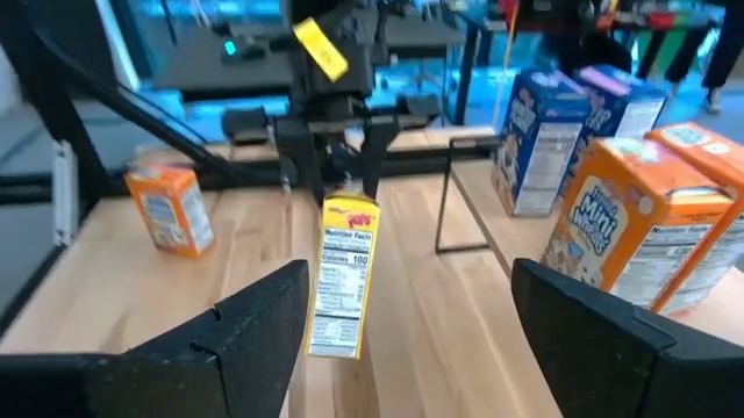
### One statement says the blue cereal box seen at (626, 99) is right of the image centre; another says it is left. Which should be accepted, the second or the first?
The first.

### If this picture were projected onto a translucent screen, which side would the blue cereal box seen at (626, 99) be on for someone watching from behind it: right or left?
Left.

